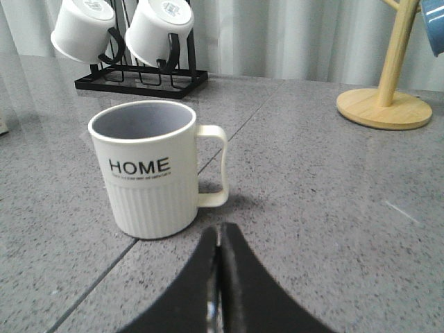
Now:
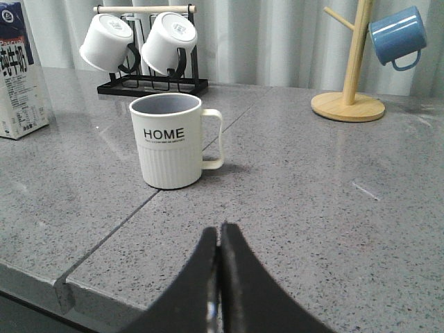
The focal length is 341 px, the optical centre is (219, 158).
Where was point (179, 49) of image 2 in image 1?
[170, 35]
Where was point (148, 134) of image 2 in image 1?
[115, 167]
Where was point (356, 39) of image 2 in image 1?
[400, 21]
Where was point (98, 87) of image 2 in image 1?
[76, 81]
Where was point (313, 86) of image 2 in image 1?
[334, 78]
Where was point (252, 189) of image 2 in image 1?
[269, 239]
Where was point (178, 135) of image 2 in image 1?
[161, 168]
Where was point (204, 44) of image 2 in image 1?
[203, 28]
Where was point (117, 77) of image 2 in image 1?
[99, 68]
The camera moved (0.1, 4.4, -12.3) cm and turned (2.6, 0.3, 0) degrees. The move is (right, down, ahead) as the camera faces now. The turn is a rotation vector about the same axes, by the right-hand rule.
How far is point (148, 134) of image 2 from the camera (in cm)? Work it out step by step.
Same point in image 1: (115, 167)
Lens distortion: small
Without the rotation = (115, 167) rotated by (-2.6, -0.3, 0) degrees = (113, 183)
Disparity in y = 183 - 134 = 49 px
Pixels from centre = 183 - 158 = 25 px
Depth = (focal length * move down - pixels from centre * move ahead) / disparity = (341 * 4.4 - 25 * (-12.3)) / 49 = (1500.4 - (-307.5)) / 49 = 1807.9 / 49 = 36.9 cm
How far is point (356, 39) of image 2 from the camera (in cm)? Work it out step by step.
Same point in image 1: (400, 21)
Lens distortion: small
Without the rotation = (400, 21) rotated by (-2.6, -0.3, 0) degrees = (395, 39)
Disparity in x = 395 - 356 = 39 px
Pixels from centre = 395 - 219 = 176 px
Depth = (focal length * move right - pixels from centre * move ahead) / disparity = (341 * 0.1 - 176 * (-12.3)) / 39 = (34.1 - (-2164.8)) / 39 = 2198.9 / 39 = 56.4 cm
